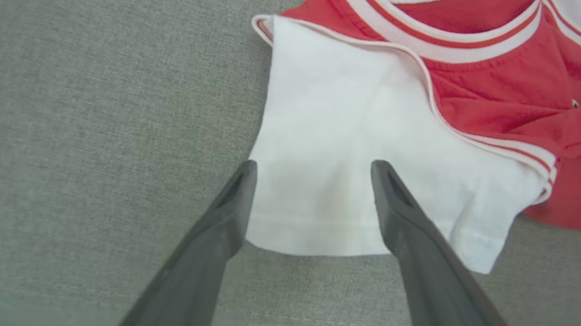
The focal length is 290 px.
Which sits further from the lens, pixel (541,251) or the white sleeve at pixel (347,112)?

Pixel (541,251).

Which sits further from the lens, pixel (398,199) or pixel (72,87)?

Pixel (72,87).

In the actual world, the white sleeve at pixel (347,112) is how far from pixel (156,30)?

About 95 millimetres.

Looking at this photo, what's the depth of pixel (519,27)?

About 135 millimetres.

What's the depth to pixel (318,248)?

About 131 millimetres.

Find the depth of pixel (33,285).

About 124 millimetres.

